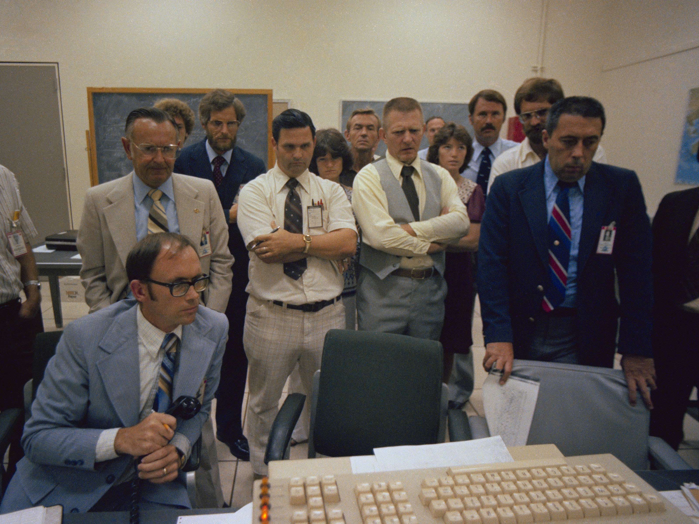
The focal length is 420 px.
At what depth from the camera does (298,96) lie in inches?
199

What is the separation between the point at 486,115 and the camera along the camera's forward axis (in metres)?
2.75

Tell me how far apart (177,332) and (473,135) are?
15.8 ft

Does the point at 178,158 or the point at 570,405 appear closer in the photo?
the point at 570,405

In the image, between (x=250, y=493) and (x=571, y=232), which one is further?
(x=250, y=493)

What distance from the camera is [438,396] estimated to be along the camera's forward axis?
1448 millimetres

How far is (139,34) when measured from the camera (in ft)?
15.6

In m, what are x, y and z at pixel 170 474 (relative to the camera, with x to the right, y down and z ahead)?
(-0.50, 0.60, 1.18)

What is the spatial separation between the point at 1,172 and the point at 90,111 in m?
3.13

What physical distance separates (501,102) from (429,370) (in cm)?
204

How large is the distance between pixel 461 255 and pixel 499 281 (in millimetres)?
798

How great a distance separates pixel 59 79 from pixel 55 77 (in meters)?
0.05

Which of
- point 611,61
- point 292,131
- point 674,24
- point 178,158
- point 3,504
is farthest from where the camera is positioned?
point 611,61

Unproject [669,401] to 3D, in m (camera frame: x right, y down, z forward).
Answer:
(1.46, 0.64, 2.00)

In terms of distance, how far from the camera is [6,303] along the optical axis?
1.83 metres

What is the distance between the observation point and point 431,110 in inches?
206

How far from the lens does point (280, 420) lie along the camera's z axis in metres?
1.40

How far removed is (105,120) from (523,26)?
4.95 m

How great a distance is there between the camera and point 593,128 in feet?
5.06

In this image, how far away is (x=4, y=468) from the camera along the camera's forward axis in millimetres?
1588

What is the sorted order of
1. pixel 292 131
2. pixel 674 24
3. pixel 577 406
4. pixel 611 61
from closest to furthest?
pixel 577 406 → pixel 292 131 → pixel 674 24 → pixel 611 61

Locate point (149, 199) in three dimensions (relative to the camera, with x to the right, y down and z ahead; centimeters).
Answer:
(-85, -27, 177)
